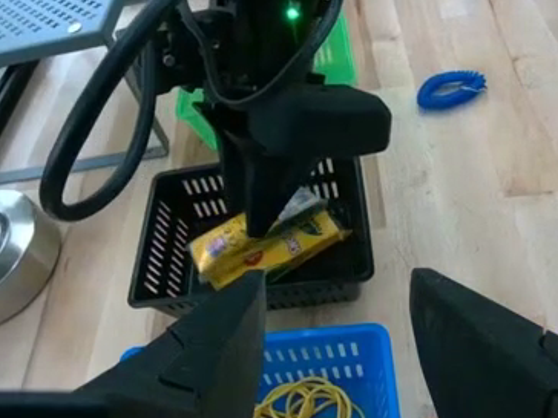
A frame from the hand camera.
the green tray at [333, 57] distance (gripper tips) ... 39.0 centimetres
